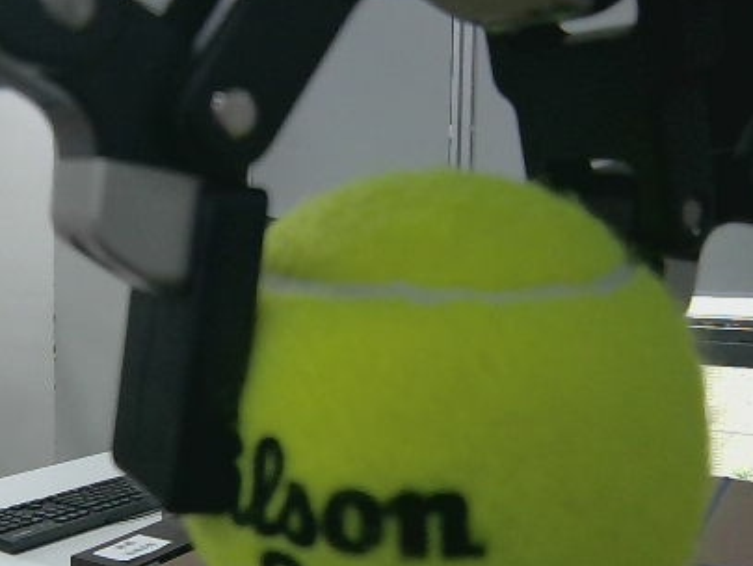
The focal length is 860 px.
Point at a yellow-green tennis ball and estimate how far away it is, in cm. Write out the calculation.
Pixel: (462, 524)
Edges: (245, 385), (701, 510)
Size in pixels = sqrt((701 - 245)**2 + (510 - 385)**2) = 473 px
Actual size ~ 5.7 cm
Distance from the camera = focal length * actual size / size in pixels = 860 * 5.7 / 473 = 10.4 cm
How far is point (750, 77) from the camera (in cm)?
14.1
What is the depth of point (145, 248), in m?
0.10
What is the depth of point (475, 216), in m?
0.11
